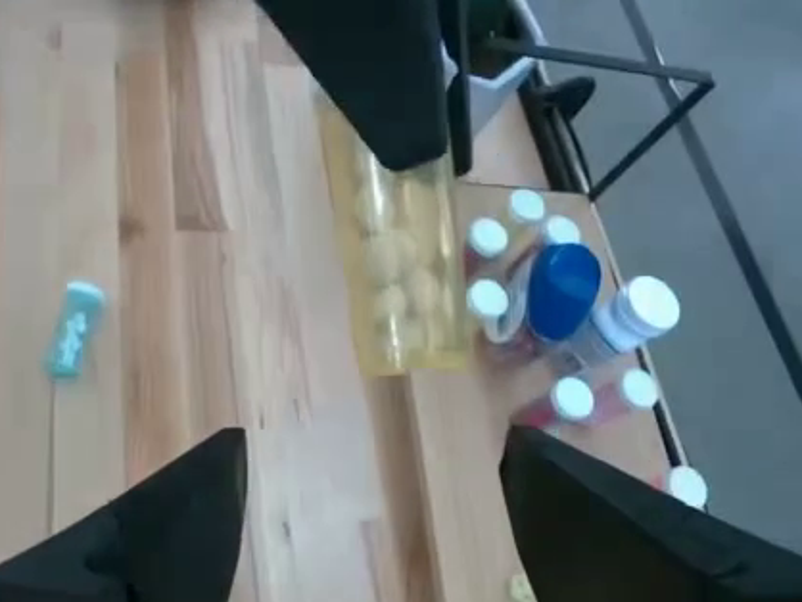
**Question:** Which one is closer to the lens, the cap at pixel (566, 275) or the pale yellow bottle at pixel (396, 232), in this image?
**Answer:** the pale yellow bottle

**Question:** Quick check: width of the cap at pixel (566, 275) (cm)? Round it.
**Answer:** about 4 cm

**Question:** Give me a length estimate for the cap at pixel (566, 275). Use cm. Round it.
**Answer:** about 6 cm

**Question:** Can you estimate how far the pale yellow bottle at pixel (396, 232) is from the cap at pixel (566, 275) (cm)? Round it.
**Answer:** about 31 cm

